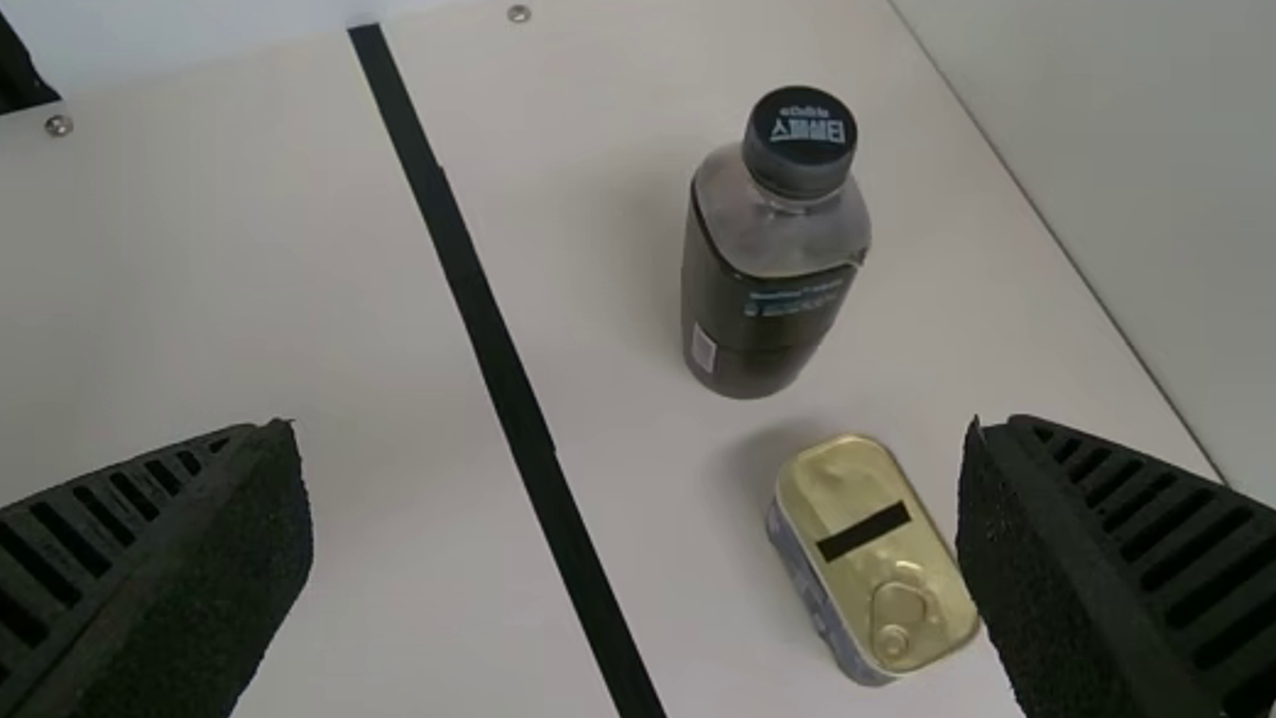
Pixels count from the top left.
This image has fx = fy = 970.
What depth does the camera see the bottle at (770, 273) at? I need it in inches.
14.5 inches.

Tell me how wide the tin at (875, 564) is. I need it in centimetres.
6.4 centimetres.

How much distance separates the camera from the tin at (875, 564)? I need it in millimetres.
398 millimetres.

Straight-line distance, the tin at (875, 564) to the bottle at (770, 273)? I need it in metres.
0.129 metres.

